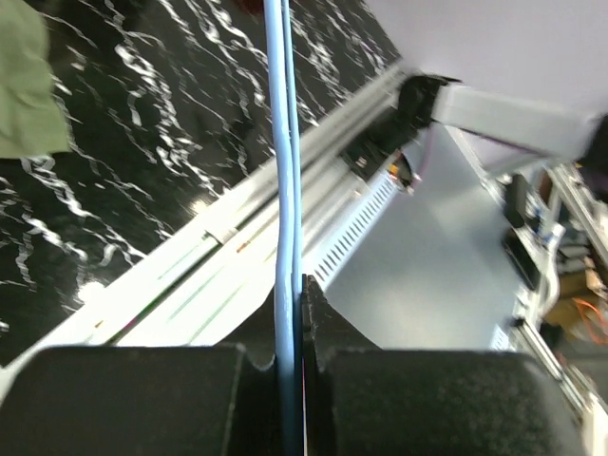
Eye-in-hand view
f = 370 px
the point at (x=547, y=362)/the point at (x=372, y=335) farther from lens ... point at (x=547, y=362)
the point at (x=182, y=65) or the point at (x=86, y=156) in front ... point at (x=86, y=156)
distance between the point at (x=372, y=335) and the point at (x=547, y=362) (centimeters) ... 47.1
